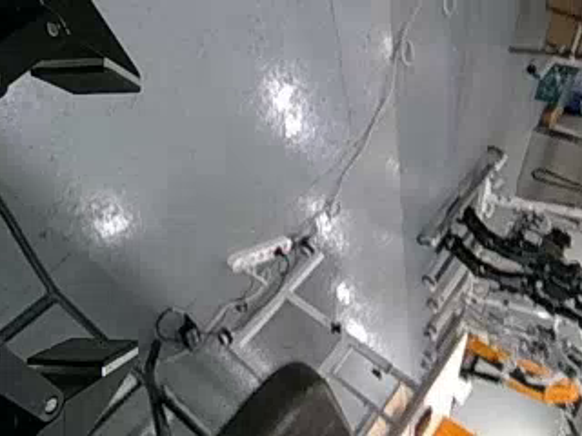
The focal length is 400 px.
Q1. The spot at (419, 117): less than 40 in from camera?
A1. No.

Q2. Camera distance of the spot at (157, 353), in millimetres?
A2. It's 1128 mm away.

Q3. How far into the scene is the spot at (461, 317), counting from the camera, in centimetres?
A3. Approximately 470.9 cm.

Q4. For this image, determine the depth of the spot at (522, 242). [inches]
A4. The depth is 99.6 in.

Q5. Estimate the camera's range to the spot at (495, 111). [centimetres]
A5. It's about 268.8 cm away.

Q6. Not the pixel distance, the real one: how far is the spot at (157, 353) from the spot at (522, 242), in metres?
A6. My estimate is 2.396 m.

